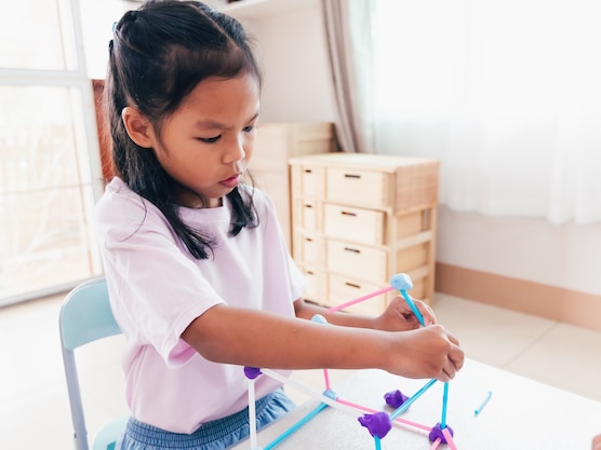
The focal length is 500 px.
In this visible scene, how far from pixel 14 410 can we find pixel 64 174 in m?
1.58

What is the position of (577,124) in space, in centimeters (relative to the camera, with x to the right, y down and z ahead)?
(95, -35, 172)

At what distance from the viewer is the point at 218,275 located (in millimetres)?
711

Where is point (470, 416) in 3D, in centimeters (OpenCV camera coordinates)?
(20, 22, 58)

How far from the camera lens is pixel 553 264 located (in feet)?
6.47

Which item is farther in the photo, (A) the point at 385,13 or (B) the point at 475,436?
(A) the point at 385,13

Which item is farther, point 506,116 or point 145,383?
point 506,116

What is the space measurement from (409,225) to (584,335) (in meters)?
0.76

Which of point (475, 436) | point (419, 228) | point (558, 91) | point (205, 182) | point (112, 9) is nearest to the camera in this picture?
point (475, 436)

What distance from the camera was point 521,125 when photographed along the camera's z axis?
6.18 feet

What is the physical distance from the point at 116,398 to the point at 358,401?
123cm

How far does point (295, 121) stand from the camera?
2.81m

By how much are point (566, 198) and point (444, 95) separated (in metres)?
0.64

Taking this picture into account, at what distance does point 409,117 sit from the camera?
2237 millimetres

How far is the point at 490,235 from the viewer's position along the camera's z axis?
214 centimetres

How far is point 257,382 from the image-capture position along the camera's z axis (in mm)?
735

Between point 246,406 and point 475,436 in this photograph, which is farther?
point 246,406

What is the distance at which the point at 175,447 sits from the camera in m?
0.67

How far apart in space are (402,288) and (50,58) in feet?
9.06

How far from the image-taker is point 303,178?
2.23 meters

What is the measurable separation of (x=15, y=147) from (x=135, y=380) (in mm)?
2641

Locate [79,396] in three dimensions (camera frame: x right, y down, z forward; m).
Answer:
(-0.35, 0.27, 0.80)

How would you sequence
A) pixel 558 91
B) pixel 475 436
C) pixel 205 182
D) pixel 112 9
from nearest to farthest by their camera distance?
pixel 475 436, pixel 205 182, pixel 558 91, pixel 112 9
